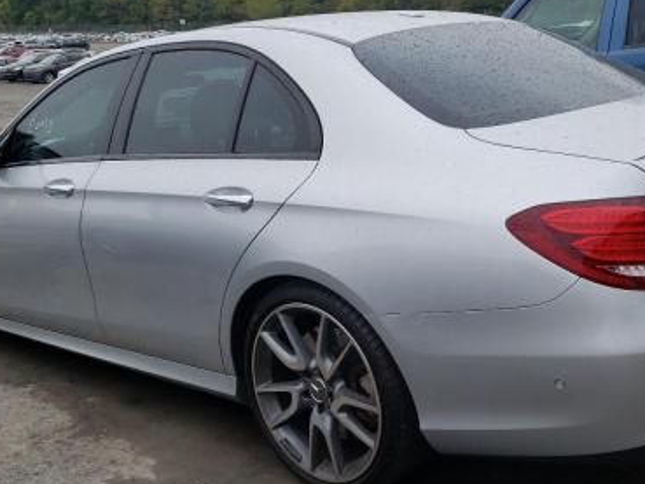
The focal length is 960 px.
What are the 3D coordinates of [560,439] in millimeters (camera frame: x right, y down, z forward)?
(633, 526, 2520)

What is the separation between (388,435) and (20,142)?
98.6 inches

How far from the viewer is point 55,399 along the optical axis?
426 cm

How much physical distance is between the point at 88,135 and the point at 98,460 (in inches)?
53.2

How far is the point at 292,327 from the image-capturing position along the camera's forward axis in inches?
122

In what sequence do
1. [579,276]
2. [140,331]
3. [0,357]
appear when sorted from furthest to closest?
[0,357], [140,331], [579,276]

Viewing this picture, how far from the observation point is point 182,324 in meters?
3.49

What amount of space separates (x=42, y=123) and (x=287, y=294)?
192cm

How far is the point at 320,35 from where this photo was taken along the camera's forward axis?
3405mm

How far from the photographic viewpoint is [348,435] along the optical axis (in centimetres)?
309

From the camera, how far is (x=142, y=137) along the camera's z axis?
150 inches

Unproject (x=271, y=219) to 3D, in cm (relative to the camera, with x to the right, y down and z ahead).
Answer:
(-16, -7, 308)

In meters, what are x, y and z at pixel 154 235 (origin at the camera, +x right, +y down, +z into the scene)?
(-0.61, -0.03, 3.51)

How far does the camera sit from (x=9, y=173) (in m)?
4.41

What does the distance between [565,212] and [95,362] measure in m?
2.89

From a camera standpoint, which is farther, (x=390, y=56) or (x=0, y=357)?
(x=0, y=357)

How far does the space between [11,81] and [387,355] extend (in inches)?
1986

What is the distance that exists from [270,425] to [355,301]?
73cm

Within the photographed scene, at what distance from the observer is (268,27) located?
3.62 metres

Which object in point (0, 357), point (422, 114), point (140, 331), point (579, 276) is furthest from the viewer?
point (0, 357)

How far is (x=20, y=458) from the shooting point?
3706 mm

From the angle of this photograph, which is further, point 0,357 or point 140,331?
point 0,357
